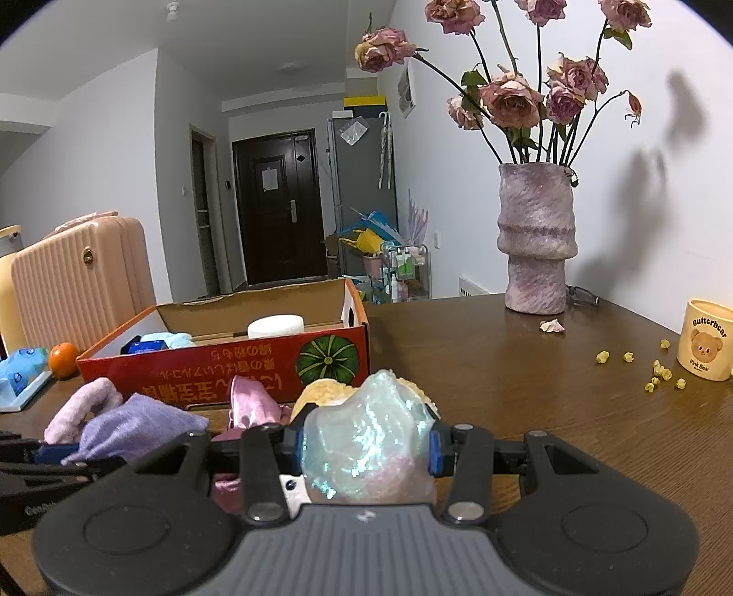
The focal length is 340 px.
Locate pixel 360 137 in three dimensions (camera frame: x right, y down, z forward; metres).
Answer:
(-0.058, -1.706, 2.676)

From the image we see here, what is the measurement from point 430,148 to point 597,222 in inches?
54.63

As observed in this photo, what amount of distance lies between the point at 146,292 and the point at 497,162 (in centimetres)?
107.5

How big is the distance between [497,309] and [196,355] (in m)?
0.46

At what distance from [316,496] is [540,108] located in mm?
494

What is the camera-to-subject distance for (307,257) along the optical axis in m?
4.77

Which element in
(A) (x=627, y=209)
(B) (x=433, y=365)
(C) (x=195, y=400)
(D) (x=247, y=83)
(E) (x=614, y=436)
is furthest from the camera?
(D) (x=247, y=83)

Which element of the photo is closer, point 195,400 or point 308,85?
point 195,400

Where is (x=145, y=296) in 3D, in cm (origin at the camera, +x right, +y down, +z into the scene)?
(-41.2, -6.3, 53.6)

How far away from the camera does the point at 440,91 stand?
1323 mm

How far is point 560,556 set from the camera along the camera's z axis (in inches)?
1.54

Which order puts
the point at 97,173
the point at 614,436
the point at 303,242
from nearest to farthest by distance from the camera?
the point at 614,436
the point at 97,173
the point at 303,242

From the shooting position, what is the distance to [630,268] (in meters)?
0.49

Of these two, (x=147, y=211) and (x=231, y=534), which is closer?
(x=231, y=534)

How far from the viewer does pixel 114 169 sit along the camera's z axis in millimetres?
2066

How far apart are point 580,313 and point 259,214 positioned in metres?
4.69

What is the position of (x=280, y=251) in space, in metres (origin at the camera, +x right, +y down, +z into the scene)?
(-1.248, -1.136, 4.693)

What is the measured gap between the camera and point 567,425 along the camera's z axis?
0.25 m

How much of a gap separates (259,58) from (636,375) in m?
3.96

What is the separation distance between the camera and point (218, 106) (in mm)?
3476

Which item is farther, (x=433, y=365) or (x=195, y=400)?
(x=433, y=365)

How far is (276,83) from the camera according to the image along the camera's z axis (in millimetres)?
3372

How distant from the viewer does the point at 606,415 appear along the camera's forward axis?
24.6cm
